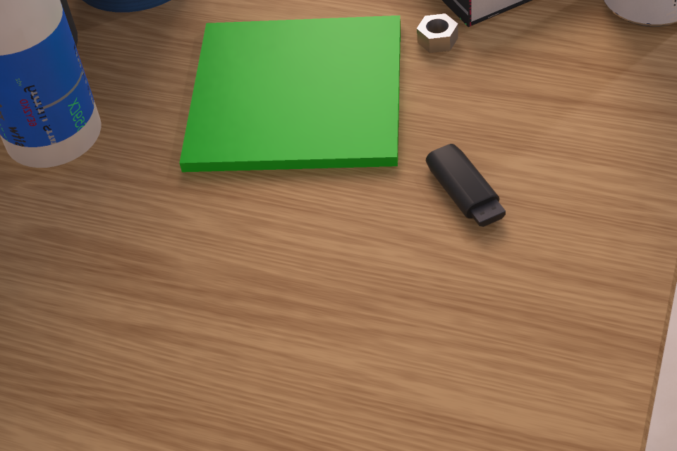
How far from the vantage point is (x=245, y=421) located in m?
0.479

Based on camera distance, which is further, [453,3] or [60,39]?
[453,3]

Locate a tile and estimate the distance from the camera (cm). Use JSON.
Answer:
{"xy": [295, 95], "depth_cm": 59.8}

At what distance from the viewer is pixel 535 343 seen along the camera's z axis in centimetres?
49.2

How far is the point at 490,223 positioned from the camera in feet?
1.750

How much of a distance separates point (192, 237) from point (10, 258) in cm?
8.8

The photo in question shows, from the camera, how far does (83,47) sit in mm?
649

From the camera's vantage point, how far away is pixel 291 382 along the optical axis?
0.490 m

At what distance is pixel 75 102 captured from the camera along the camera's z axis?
1.878ft

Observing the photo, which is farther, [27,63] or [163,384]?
[27,63]

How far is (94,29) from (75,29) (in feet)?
0.040

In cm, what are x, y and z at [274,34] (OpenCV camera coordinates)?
(-3.5, -10.4, 63.1)

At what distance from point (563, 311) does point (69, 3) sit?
0.353 metres

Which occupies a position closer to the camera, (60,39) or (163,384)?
(163,384)

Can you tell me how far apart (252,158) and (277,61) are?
7.2 cm

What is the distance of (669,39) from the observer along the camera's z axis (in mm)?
610

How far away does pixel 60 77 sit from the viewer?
55.6cm

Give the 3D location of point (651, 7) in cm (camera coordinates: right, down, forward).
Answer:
(16.4, -11.4, 60.3)
